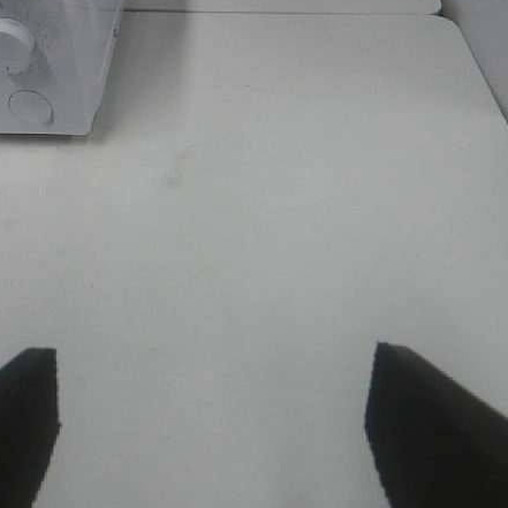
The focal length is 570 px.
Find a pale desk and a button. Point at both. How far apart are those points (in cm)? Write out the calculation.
Pale desk: pixel (282, 214), depth: about 47.9 cm
Button: pixel (31, 106), depth: about 49.0 cm
Difference across the image: about 23.2 cm
Depth difference = 49.0 - 47.9 = 1.1 cm
Distance = sqrt(difference across the image^2 + depth difference^2) = sqrt(23.2^2 + 1.1^2) = 23.2 cm
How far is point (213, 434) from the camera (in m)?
0.36
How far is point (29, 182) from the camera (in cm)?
49.9
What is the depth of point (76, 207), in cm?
48.1
